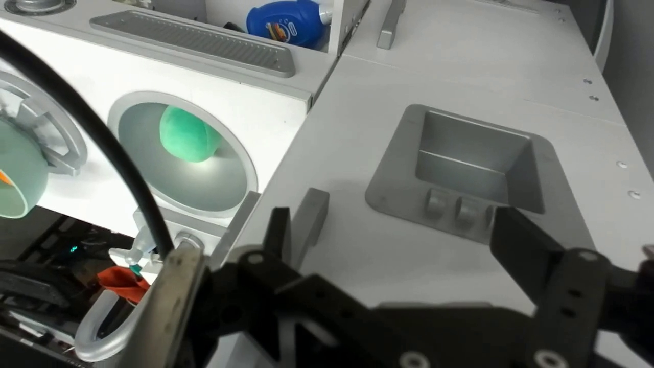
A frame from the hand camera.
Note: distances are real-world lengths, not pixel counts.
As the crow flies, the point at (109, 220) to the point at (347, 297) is 51.0 cm.
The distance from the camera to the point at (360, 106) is 28.8 cm.
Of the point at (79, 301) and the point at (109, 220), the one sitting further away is the point at (79, 301).
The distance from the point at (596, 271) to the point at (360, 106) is 20.5 cm.
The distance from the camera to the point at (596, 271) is 10.9 cm.
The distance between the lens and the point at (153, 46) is 30.8 cm.
